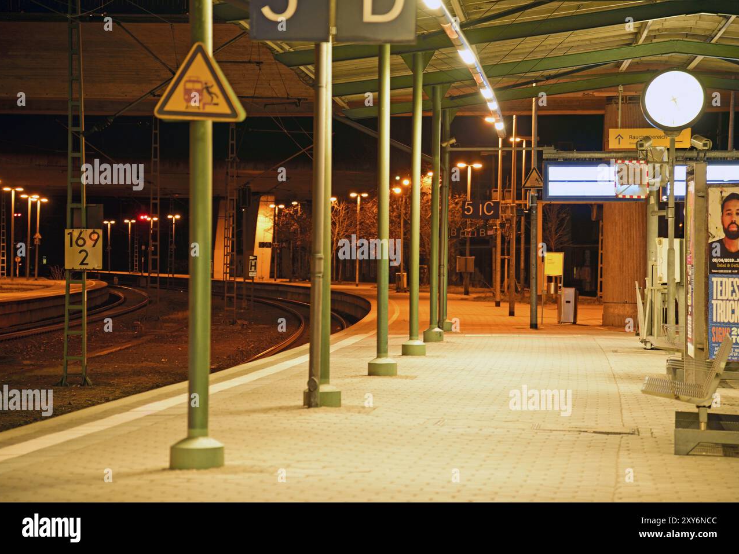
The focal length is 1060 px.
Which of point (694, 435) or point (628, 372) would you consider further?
point (628, 372)

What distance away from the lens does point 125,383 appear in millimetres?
19094

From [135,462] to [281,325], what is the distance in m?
26.2

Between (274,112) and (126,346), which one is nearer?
(126,346)

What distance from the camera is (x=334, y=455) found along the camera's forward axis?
860cm

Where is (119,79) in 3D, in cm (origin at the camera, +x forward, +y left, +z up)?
(3962, 932, 737)

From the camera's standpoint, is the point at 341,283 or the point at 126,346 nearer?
the point at 126,346

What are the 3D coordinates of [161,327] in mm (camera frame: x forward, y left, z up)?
(34844, 6829, -1672)

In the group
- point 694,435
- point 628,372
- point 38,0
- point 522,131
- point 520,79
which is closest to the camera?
point 694,435

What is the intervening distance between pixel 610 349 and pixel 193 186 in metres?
15.1

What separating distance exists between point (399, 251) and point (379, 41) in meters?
47.9

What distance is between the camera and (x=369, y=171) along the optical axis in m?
68.6

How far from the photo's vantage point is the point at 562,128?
72.3 meters

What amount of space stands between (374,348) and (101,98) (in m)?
24.2

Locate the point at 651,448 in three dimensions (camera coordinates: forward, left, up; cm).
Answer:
(941, -250, -152)

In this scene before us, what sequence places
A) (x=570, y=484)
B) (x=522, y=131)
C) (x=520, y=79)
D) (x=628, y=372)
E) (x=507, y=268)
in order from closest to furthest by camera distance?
(x=570, y=484) → (x=628, y=372) → (x=520, y=79) → (x=507, y=268) → (x=522, y=131)

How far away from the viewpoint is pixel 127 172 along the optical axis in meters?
67.6

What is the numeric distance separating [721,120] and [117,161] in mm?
41052

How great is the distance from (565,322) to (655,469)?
78.5 ft

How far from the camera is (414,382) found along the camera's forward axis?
1468cm

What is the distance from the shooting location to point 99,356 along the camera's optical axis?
2478cm

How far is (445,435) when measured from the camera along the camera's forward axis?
390 inches

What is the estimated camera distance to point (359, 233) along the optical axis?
7300 centimetres
